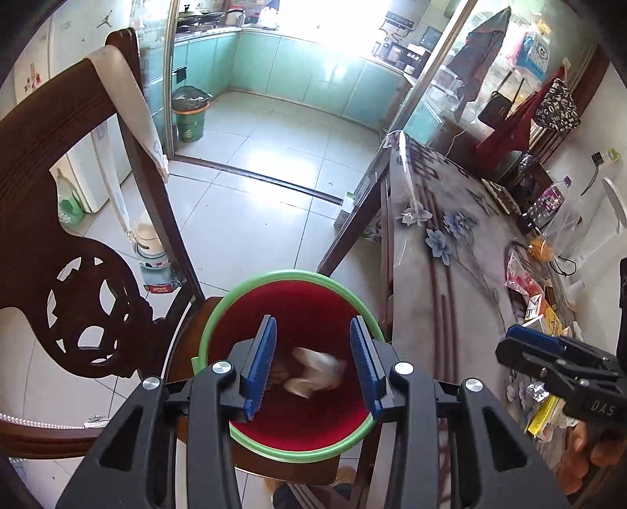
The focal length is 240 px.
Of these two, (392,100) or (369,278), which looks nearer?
(369,278)

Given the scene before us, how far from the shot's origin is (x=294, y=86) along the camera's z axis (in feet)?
6.430

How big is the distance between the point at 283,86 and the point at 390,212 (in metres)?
2.371

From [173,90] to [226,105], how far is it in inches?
27.76

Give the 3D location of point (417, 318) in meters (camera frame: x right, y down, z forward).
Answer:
(0.124, 0.065, 0.265)

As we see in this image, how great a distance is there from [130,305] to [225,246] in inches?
32.80

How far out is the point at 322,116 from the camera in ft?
6.838

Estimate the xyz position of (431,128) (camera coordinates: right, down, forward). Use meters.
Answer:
(0.574, -0.667, 0.945)

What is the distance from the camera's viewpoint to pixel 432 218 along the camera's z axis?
0.371 metres

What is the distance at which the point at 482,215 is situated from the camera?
462 mm

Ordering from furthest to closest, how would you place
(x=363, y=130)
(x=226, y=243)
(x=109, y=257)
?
1. (x=363, y=130)
2. (x=226, y=243)
3. (x=109, y=257)

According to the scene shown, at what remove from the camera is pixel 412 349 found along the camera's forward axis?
0.806 ft

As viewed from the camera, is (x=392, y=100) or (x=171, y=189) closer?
(x=171, y=189)

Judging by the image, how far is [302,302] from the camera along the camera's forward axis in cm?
35.2

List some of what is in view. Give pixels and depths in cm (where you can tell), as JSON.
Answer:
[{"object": "crumpled paper wad", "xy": [313, 371]}, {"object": "green bin", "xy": [190, 117], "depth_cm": 123.4}]

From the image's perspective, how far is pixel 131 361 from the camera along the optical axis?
10.53 inches

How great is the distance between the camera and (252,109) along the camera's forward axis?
1842 millimetres

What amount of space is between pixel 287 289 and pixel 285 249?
2.758ft
